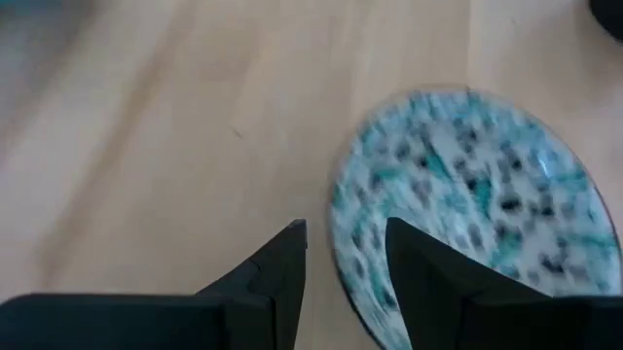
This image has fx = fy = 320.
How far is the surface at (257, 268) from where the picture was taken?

Around 2.7 in

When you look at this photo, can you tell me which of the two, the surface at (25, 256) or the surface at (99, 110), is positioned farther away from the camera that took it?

The surface at (99, 110)

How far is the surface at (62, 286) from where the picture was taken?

Around 5.3 in

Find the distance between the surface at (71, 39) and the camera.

Around 6.9 in

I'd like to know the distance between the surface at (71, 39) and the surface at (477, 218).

Around 9.5 in

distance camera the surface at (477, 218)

Around 6.2 in

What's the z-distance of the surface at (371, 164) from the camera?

Around 5.5 in

